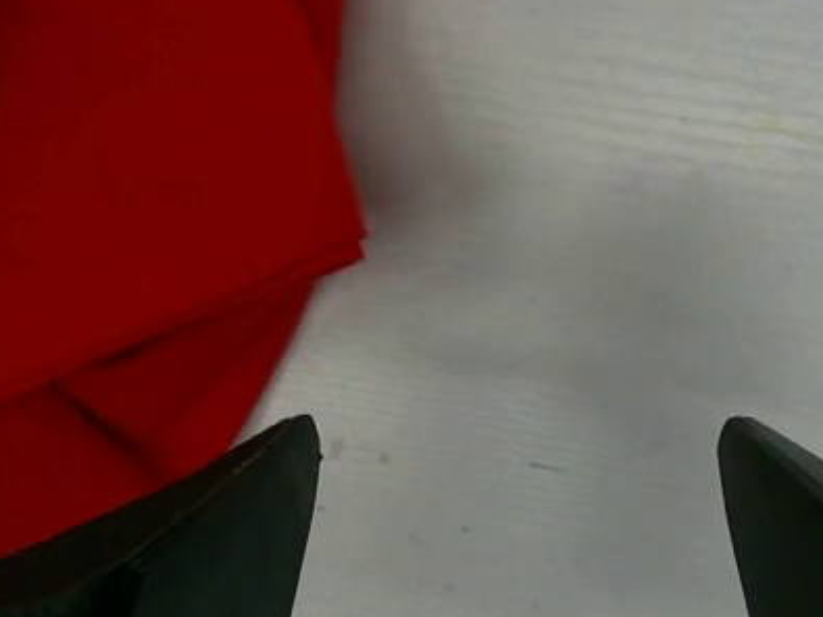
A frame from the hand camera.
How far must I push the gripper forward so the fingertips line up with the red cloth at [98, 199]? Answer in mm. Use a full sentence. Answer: The approach-axis offset between the TCP and the red cloth at [98, 199] is 68 mm.
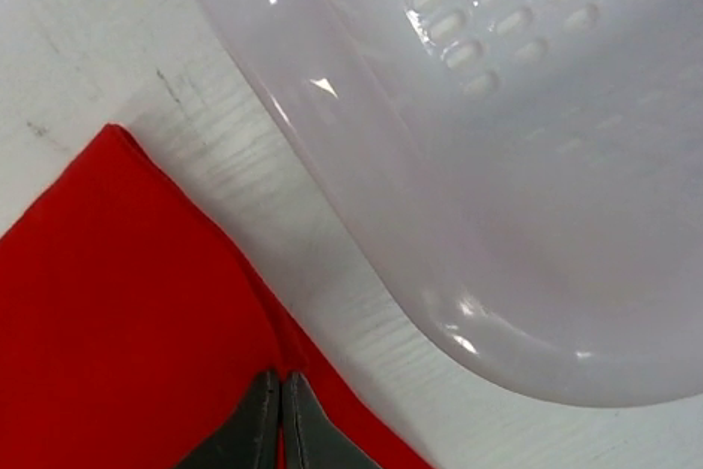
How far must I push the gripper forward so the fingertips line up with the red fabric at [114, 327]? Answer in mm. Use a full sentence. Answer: The approach-axis offset between the TCP and the red fabric at [114, 327] is 34 mm.
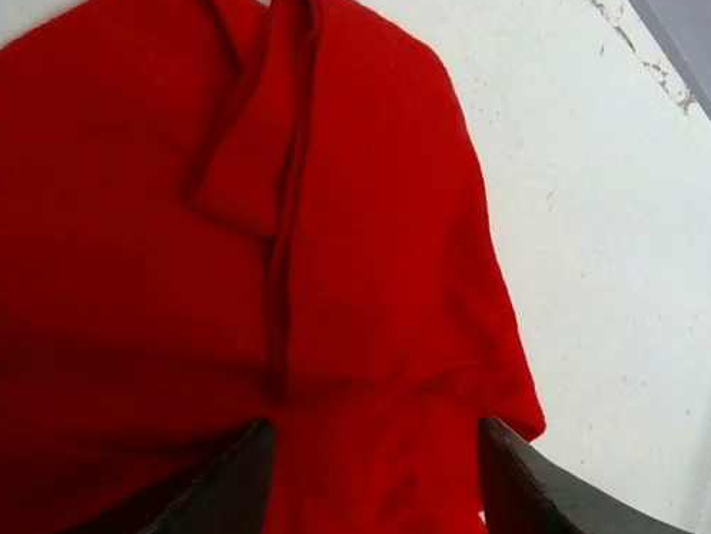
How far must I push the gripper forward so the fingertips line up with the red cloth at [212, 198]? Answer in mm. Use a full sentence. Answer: The approach-axis offset between the TCP and the red cloth at [212, 198] is 17 mm.
